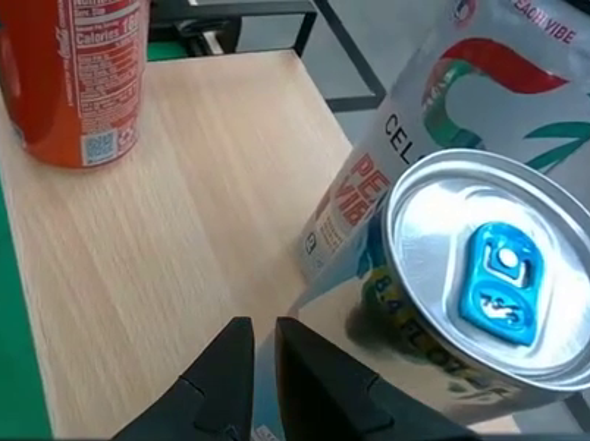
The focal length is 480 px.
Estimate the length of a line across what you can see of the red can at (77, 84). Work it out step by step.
Physical span ≈ 5.8 cm
Endpoints: (0, 84), (140, 84)
Apparent span = 140 − 0 = 140 px
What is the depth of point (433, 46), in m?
0.13
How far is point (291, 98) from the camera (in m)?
0.30
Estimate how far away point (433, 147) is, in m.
0.14
